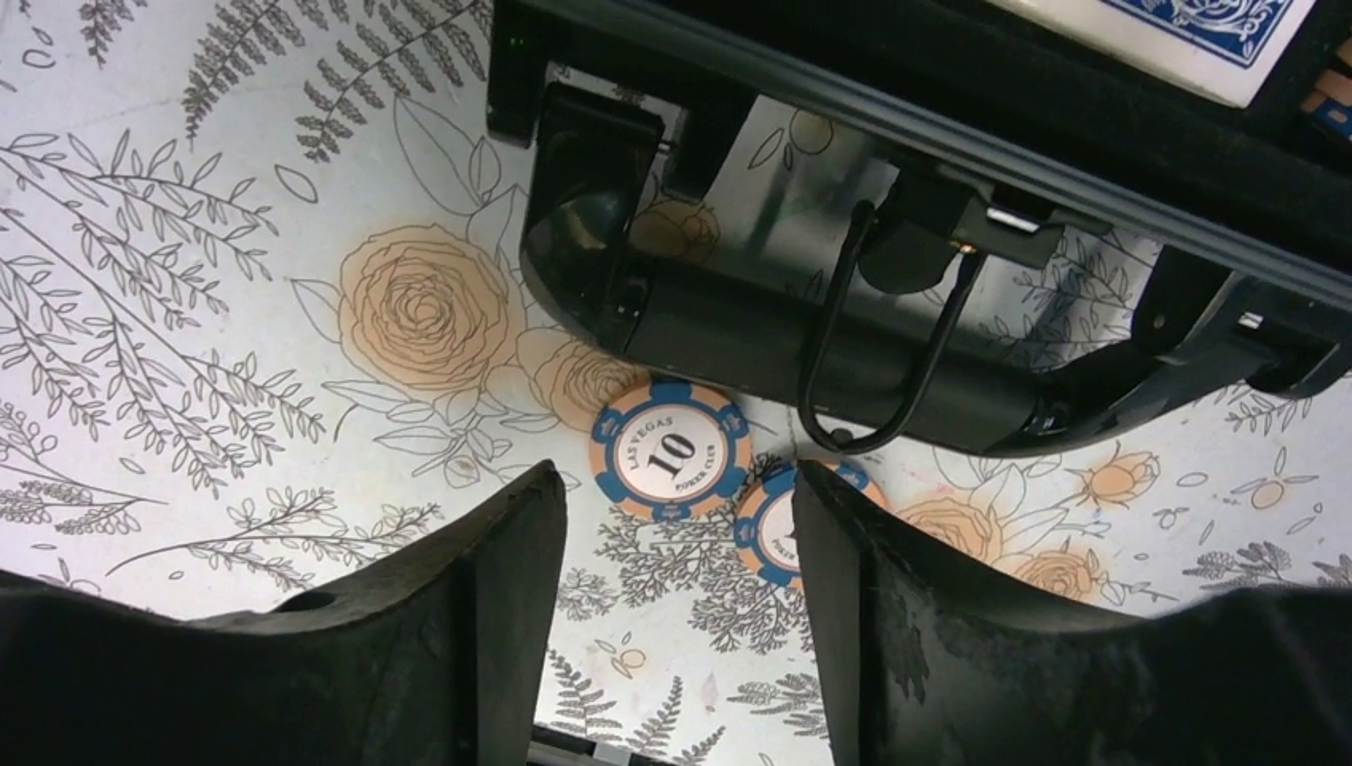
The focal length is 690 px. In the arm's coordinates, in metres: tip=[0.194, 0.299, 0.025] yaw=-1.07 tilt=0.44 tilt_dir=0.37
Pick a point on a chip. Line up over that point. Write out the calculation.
Chip: pixel (668, 431)
Spot straight below the gripper: (674, 432)
Offset right in the picture ≈ -0.002 m
Offset up in the picture ≈ 0.001 m
Picture right, in the arm's axes = (cos(yaw), sin(yaw)) = (cos(-1.07), sin(-1.07)) = (0.480, -0.877)
Picture up, in the arm's axes = (-sin(yaw), cos(yaw)) = (0.877, 0.480)
Move = offset right · picture right + offset up · picture up = -0.002 · (0.480, -0.877) + 0.001 · (0.877, 0.480) = (0.000, 0.002) m
New position = tip + move = (0.194, 0.299) + (0.000, 0.002) = (0.194, 0.301) m
Distance to move = √(0.000² + 0.002²) = 0.002 m
Lined up before the move (within 0.02 m)? 0.002 < 0.02, so yes
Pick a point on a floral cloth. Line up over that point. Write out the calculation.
Floral cloth: pixel (294, 371)
Spot straight below the gripper: (674, 432)
Offset right in the picture ≈ -0.087 m
Offset up in the picture ≈ 0.019 m
Picture right, in the arm's axes = (cos(yaw), sin(yaw)) = (cos(-1.07), sin(-1.07)) = (0.480, -0.877)
Picture up, in the arm's axes = (-sin(yaw), cos(yaw)) = (0.877, 0.480)
Move = offset right · picture right + offset up · picture up = -0.087 · (0.480, -0.877) + 0.019 · (0.877, 0.480) = (-0.025, 0.085) m
New position = tip + move = (0.194, 0.299) + (-0.025, 0.085) = (0.169, 0.384) m
Distance to move = √((-0.025)² + 0.085²) = 0.089 m
Lined up before the move (within 0.02 m)? 0.089 ≥ 0.02, so no
